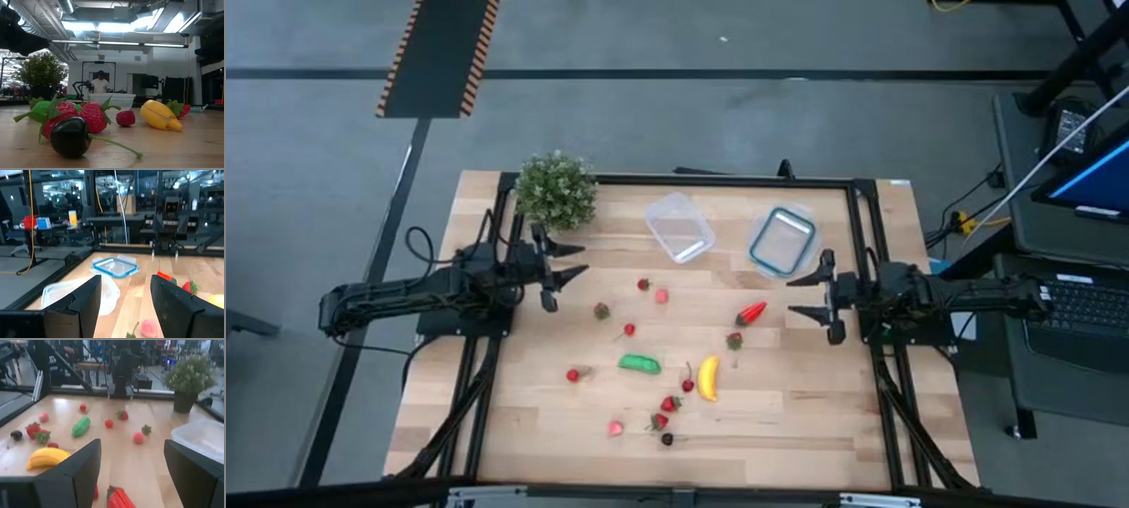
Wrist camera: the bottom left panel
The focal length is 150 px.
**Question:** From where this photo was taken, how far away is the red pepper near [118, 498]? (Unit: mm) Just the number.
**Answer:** 223

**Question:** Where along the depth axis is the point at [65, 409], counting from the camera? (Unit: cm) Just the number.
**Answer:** 58.8

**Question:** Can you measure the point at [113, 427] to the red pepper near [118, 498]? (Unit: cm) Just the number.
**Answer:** 27.1

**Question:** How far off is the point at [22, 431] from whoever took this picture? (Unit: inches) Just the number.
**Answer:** 17.2

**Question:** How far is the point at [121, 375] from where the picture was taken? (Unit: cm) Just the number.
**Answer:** 68.3

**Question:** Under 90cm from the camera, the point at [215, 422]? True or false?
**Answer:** true

